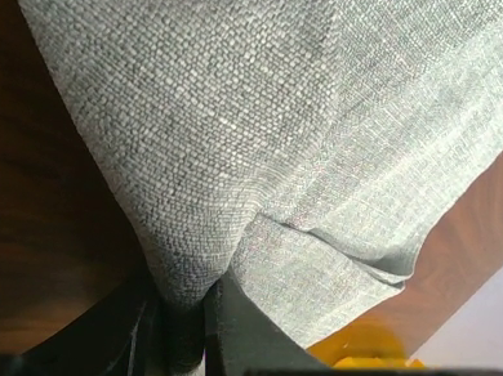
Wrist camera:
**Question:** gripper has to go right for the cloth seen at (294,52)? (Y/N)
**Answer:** Y.

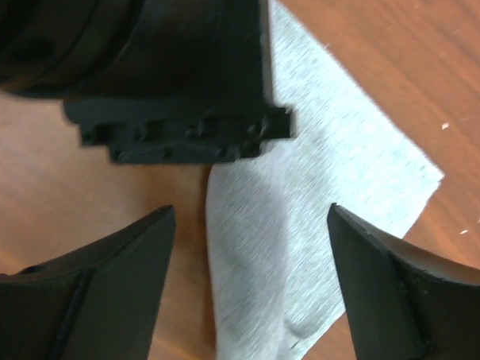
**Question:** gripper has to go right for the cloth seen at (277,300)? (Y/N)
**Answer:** Y.

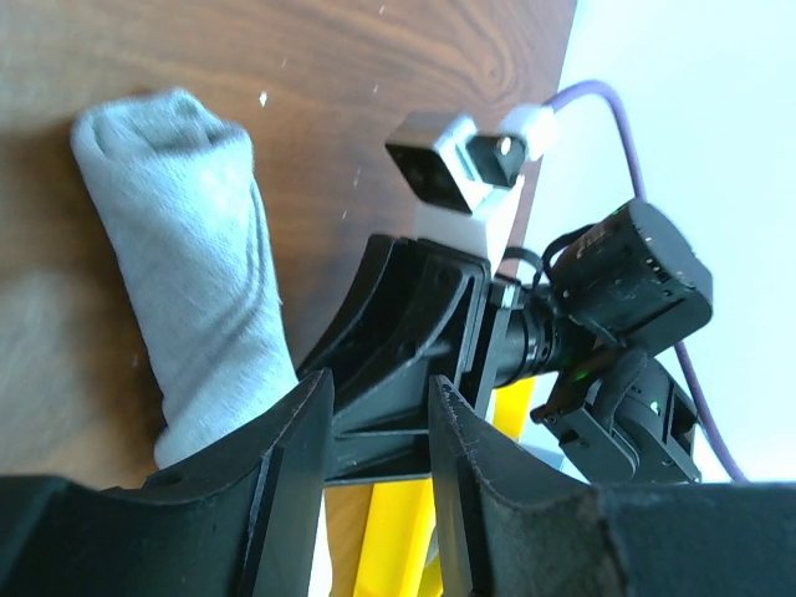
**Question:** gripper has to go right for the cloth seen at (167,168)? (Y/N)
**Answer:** N.

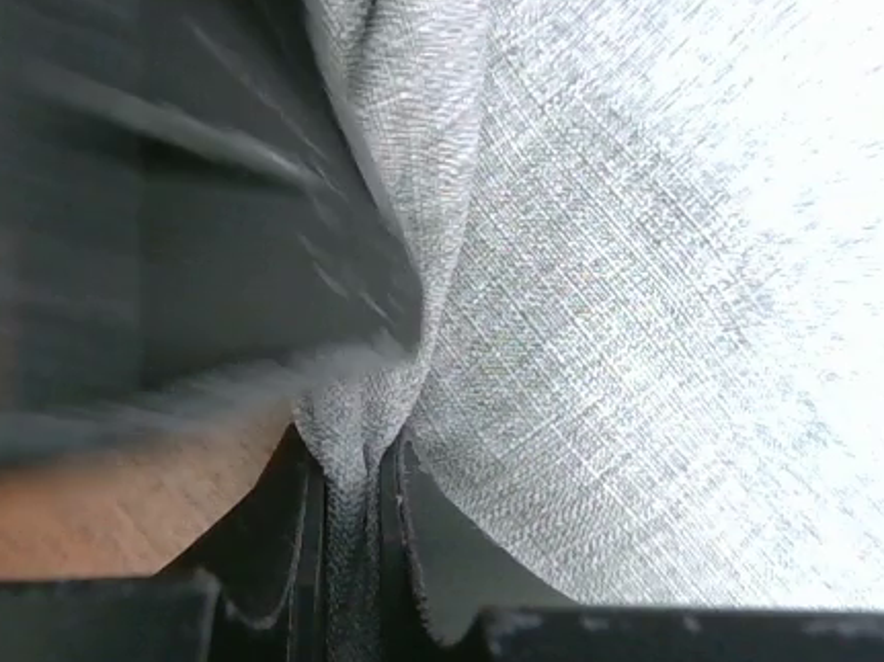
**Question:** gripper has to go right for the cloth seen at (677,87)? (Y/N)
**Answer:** Y.

